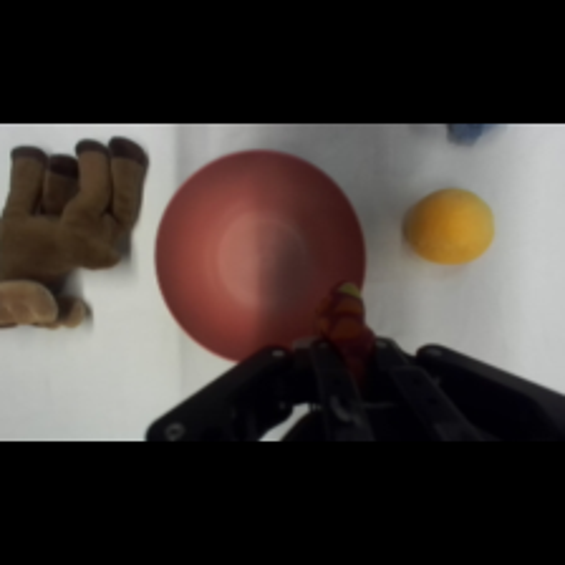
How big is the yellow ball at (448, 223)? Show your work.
Actual size ≈ 6.0 cm
Endpoints: (448, 190), (448, 263)
Size in the image = 263 - 190 = 73 px
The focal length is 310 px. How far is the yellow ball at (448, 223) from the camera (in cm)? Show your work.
Distance = focal length · actual size / size in the image = 310 · 6.0 / 73 = 25.5 cm
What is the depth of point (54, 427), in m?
0.347
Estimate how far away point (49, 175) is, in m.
0.291
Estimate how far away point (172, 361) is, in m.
0.331
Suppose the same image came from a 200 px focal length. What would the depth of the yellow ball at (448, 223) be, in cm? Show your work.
Distance = focal length · actual size / size in the image = 200 · 6.0 / 73 = 16.4 cm
